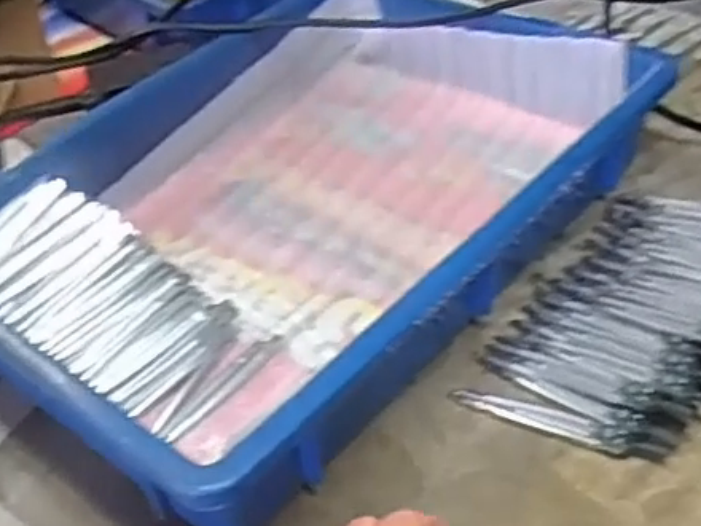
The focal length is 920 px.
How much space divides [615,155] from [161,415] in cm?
31.2

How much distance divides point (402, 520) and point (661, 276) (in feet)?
0.876

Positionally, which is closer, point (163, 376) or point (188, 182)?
point (163, 376)

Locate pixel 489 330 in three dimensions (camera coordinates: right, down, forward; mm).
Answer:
(81, 40, 539)

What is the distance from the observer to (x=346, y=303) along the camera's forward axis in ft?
1.796

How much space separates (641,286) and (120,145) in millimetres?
337

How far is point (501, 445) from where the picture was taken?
0.472 meters

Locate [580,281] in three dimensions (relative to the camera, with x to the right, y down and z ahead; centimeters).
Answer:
(13.6, 1.1, 55.5)

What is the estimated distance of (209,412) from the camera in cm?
49.1

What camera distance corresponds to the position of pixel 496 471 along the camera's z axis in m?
0.459

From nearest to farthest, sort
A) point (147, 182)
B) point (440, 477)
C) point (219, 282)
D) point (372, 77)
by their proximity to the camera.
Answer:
1. point (440, 477)
2. point (219, 282)
3. point (147, 182)
4. point (372, 77)

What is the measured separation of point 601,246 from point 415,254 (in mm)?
116

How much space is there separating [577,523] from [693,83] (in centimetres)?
41.0

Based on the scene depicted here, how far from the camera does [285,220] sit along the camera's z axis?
1.991ft

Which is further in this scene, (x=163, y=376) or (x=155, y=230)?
(x=155, y=230)

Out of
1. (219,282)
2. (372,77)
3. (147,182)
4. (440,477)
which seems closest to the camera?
(440,477)

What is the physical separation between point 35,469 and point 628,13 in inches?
23.30

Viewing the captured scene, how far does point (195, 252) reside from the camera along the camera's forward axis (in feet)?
1.936

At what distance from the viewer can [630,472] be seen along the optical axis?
458 millimetres

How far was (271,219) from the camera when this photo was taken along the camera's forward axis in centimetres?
60.9

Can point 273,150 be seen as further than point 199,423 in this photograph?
Yes

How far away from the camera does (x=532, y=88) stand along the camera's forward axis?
656 millimetres

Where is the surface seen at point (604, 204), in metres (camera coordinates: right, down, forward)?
(0.166, -0.038, 0.613)
